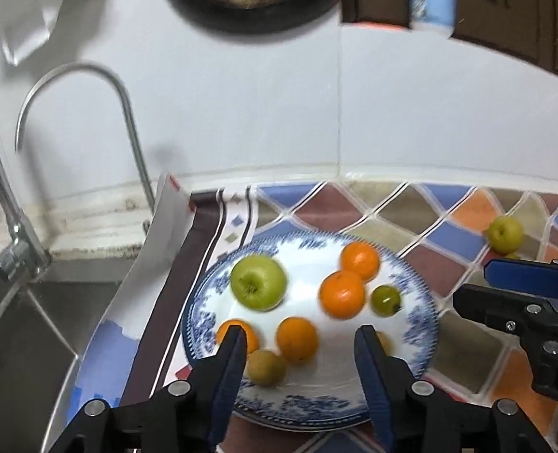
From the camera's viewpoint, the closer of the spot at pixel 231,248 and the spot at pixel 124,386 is the spot at pixel 124,386.
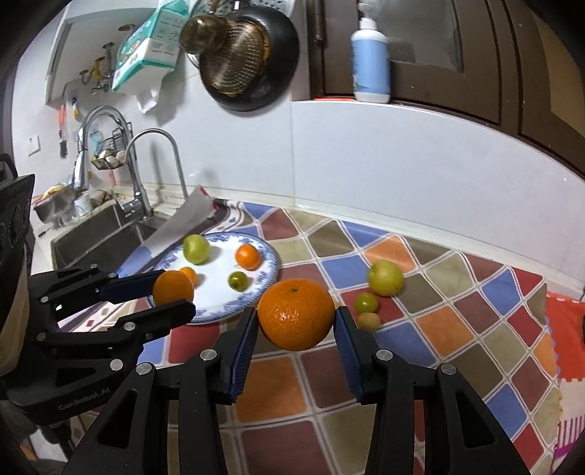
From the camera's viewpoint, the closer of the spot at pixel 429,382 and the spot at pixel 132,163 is the spot at pixel 429,382.
